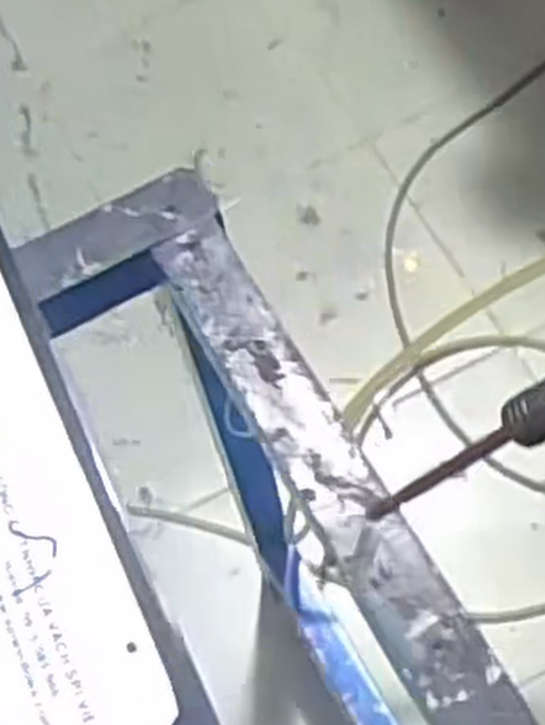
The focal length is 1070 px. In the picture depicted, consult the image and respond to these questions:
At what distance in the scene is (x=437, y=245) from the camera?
1558 millimetres

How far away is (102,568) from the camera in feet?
1.58

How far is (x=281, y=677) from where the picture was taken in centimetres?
132.8

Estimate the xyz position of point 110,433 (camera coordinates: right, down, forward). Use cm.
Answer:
(-21.9, 9.6, 143.4)

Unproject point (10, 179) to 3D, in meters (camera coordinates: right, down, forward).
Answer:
(-0.413, -0.286, 1.708)

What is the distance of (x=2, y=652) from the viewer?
0.47 meters

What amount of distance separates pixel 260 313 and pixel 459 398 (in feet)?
2.90

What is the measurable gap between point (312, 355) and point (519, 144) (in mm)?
447

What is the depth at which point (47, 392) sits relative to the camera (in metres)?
0.52

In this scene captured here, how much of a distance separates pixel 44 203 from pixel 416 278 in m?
0.58

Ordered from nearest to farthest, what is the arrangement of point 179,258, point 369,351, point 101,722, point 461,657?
point 101,722
point 461,657
point 179,258
point 369,351

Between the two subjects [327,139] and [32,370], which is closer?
[32,370]

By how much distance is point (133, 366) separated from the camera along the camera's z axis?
56.73 inches

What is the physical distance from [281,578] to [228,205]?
0.68 m

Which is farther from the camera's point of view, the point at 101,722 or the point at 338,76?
the point at 338,76

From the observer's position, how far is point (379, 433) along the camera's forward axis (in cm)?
142.9

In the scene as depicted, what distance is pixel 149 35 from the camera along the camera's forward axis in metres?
1.81

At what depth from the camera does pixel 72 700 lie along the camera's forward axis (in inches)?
18.00

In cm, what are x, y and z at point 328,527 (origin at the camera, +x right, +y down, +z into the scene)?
(2.9, 8.5, 54.4)

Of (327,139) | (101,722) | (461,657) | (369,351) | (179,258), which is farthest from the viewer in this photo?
(327,139)

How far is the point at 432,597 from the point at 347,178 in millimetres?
1187

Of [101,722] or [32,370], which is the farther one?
[32,370]

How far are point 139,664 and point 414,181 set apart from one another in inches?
48.94
